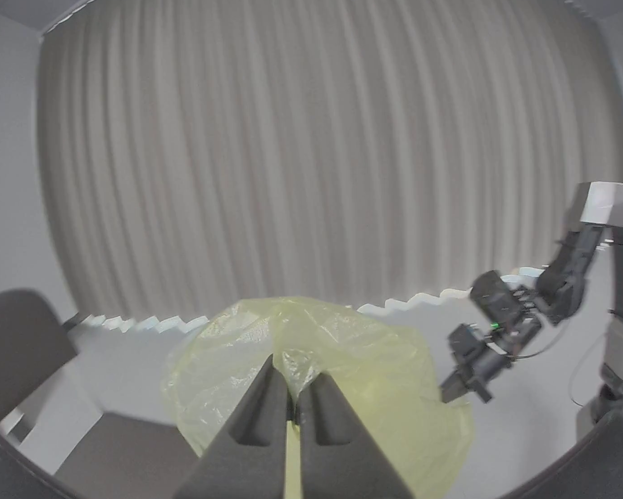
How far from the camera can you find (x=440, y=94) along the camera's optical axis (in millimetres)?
1147

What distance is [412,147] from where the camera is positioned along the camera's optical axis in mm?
1258

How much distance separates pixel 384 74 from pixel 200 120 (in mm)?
1111

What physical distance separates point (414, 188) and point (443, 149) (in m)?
0.31

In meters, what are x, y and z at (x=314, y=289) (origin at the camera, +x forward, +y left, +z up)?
(1.481, -0.022, -0.254)

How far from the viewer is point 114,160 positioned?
1156mm

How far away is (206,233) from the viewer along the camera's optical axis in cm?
133.3

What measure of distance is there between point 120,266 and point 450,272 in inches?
90.81

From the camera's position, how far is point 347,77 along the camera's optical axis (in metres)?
1.13

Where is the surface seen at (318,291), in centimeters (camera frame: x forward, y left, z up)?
(148.7, -4.8, -27.0)

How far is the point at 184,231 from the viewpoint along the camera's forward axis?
1.33 meters

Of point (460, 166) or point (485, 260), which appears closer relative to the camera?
point (460, 166)

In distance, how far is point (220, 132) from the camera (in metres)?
1.18

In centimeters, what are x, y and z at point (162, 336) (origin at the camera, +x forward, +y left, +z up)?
(144.7, 106.1, -65.6)

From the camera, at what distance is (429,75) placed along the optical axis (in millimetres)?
1091

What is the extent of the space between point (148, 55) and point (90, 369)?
2.11 m

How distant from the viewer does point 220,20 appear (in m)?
0.96

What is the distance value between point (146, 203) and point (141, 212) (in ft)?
0.26

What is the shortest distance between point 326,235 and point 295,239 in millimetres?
182

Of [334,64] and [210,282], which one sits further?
[210,282]

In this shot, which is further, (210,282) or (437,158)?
(210,282)
